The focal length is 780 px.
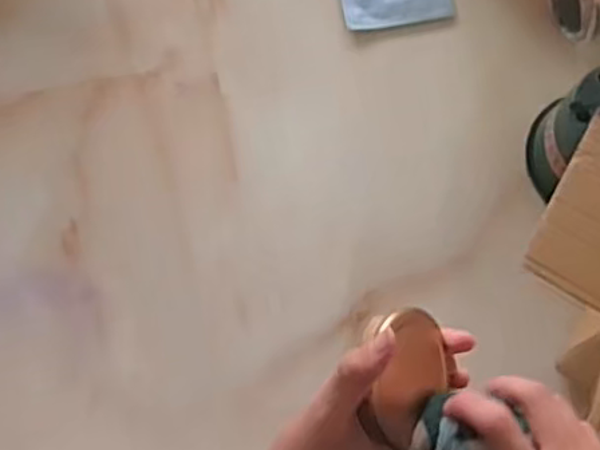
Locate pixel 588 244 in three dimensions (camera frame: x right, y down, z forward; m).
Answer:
(0.203, 0.013, 0.549)

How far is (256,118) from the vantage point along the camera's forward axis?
81.4 centimetres

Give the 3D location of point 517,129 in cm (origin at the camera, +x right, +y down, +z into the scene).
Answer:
(21.7, -9.6, 77.0)

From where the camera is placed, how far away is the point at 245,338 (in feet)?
2.44

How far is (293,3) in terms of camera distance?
849 mm

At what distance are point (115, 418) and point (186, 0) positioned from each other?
0.44 m

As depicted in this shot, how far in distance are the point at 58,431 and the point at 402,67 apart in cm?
48.7

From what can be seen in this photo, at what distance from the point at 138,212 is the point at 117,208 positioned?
0.02 m

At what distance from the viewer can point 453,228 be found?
2.482ft

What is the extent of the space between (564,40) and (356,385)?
1.685 ft

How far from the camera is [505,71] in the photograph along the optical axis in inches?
31.23

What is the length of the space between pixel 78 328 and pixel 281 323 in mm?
190

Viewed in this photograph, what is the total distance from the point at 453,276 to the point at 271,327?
17.8 centimetres

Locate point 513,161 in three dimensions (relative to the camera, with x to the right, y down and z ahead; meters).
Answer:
(0.211, -0.064, 0.766)

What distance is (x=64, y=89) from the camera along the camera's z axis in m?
0.83

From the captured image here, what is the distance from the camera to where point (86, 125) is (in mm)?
812

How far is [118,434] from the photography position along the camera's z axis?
27.97 inches

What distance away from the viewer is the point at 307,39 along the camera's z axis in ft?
2.75
